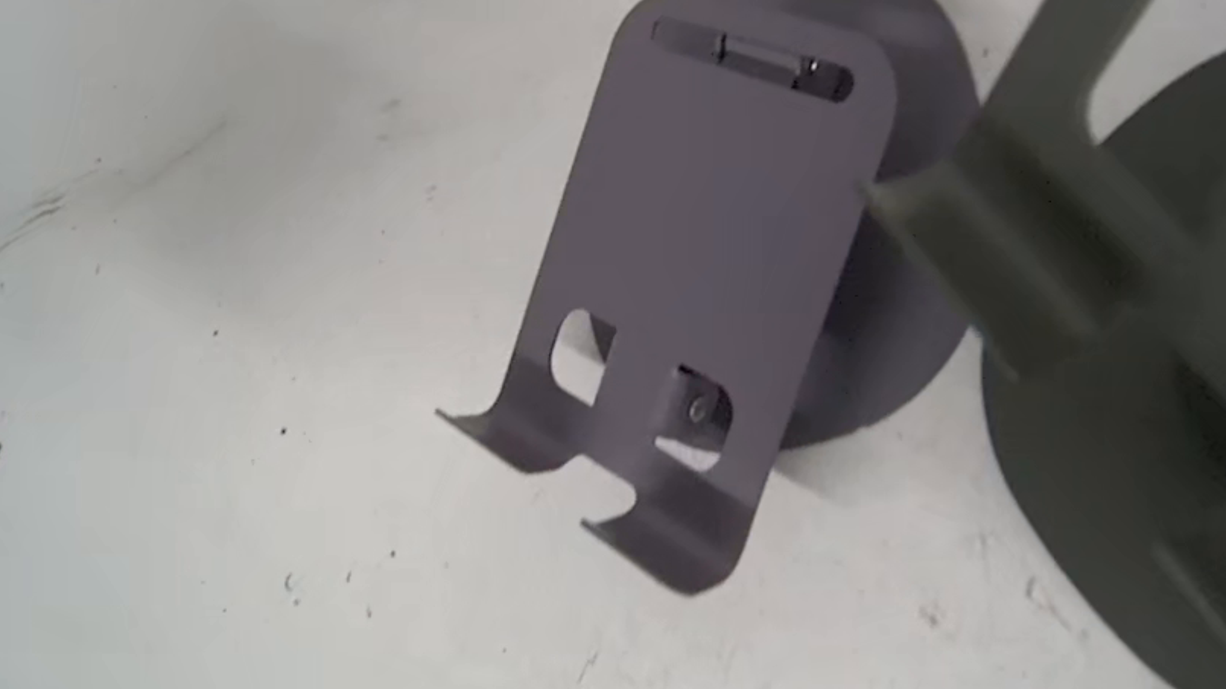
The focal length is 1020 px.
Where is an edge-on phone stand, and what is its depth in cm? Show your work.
Position in the image: (788, 88)
Edges: (569, 181), (950, 352)
Apparent size = √((950 - 569)² + (352 - 181)²) = 418 px
True size ≈ 7.3 cm
Distance from the camera = focal length · true size / apparent size = 1020 · 7.3 / 418 = 17.8 cm
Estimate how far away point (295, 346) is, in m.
0.264
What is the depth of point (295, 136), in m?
0.274
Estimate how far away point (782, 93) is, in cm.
16.4
